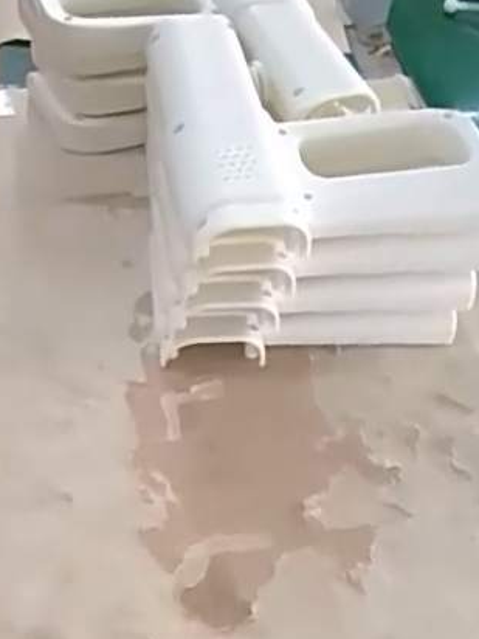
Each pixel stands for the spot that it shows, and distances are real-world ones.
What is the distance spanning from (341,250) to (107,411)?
0.161m

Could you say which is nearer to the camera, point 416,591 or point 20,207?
point 416,591

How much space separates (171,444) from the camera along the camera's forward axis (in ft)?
1.584

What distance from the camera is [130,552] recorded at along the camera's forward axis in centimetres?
44.1

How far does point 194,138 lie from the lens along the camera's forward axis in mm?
470

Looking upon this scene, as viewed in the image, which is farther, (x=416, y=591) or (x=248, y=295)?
(x=248, y=295)

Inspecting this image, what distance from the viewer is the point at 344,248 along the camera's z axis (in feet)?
1.546

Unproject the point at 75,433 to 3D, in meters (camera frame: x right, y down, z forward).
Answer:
(-0.091, 0.063, 0.487)

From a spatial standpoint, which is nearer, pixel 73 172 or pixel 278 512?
pixel 278 512

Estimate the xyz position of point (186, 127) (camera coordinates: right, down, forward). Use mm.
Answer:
(-29, -107, 476)

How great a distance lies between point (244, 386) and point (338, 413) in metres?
0.057

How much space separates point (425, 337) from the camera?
525mm

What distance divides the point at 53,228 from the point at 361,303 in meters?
0.221

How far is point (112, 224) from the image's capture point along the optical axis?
1.924 feet

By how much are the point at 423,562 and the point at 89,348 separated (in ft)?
0.748

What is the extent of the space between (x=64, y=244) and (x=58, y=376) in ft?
0.353

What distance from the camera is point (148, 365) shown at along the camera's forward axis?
52.0 cm

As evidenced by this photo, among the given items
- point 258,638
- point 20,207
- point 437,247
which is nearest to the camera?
point 258,638

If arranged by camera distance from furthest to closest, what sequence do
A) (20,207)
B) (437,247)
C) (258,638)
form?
1. (20,207)
2. (437,247)
3. (258,638)

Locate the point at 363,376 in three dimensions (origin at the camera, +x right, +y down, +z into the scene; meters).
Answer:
(0.074, 0.034, 0.516)

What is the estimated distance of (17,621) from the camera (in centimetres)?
41.7

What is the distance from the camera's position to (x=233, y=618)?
42.3 cm

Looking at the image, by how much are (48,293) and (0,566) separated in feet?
0.610
